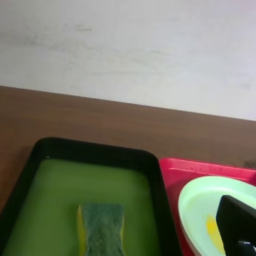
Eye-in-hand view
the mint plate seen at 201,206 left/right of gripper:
right
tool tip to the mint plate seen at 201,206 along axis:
7.0 in
